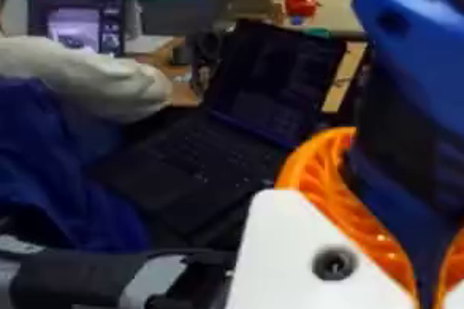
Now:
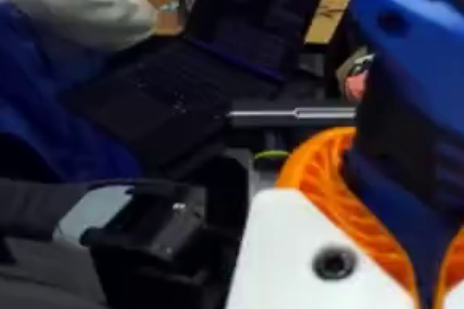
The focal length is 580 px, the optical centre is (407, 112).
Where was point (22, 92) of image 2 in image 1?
[43, 164]
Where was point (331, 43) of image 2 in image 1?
[341, 109]
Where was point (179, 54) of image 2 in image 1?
[198, 125]
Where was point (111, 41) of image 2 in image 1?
[127, 112]
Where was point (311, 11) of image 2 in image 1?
[326, 85]
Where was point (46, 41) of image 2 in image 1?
[67, 114]
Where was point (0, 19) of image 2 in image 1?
[27, 94]
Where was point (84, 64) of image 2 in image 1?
[101, 135]
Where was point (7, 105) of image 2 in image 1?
[27, 176]
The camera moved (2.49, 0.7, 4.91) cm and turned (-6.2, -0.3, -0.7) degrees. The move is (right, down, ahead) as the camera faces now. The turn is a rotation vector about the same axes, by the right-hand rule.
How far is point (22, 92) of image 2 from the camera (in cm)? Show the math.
In image 1: (43, 164)
Lens distortion: small
Corrected for the turn = (43, 164) rotated by (6.2, 0.3, 0.7) degrees = (48, 97)
Disparity in x = 48 - 22 = 26 px
Pixels from centre = 48 - 407 = -359 px
Depth = (focal length × move right - pixels from centre × move ahead) / disparity = (580 × 2.49 - (-359) × 4.91) / 26 = (1444.2 - (-1762.69)) / 26 = 3206.89 / 26 = 123.3 cm
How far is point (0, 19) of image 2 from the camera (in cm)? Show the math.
In image 1: (27, 94)
Lens distortion: small
Corrected for the turn = (27, 94) rotated by (6.2, 0.3, 0.7) degrees = (28, 26)
Disparity in x = 28 - 0 = 28 px
Pixels from centre = 28 - 407 = -379 px
Depth = (focal length × move right - pixels from centre × move ahead) / disparity = (580 × 2.49 - (-379) × 4.91) / 28 = (1444.2 - (-1860.89)) / 28 = 3305.09 / 28 = 118.0 cm
